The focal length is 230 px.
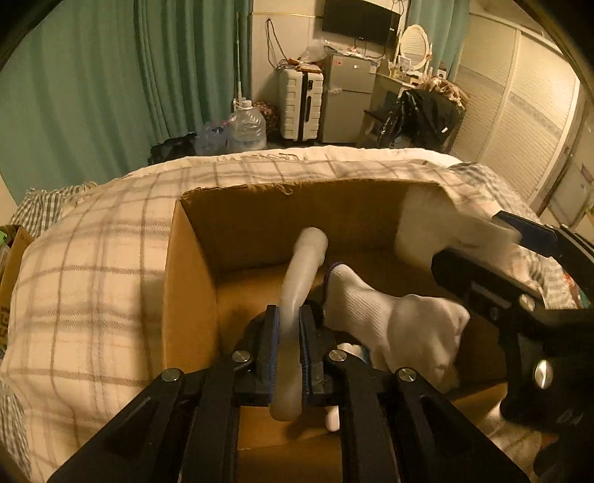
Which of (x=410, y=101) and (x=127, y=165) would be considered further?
(x=127, y=165)

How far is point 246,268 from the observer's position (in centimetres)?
21.8

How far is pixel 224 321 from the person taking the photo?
0.197 metres

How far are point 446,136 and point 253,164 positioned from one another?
1.262m

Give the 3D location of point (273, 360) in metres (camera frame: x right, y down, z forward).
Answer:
(-0.006, 0.040, 0.081)

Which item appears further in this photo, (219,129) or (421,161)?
(219,129)

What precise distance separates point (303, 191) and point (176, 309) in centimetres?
10.8

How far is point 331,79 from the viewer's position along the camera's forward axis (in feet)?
4.266

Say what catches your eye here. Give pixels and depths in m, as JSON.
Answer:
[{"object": "white sock", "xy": [386, 312], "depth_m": 0.157}, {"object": "bed", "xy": [93, 260], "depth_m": 0.158}, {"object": "pale translucent tube", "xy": [297, 297], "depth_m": 0.125}, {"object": "cardboard box", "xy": [193, 268], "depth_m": 0.147}]

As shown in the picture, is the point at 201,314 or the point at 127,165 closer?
the point at 201,314

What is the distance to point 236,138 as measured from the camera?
132.6 centimetres

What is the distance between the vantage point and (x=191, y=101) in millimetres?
1529

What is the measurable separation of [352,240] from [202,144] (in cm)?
162.3

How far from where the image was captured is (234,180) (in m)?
0.281

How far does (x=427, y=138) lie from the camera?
98.9 centimetres

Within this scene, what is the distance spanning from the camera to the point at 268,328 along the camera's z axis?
98 millimetres

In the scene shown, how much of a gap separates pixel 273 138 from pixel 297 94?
1.473ft

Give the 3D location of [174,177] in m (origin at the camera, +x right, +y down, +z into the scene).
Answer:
(-0.160, -0.108, 0.281)
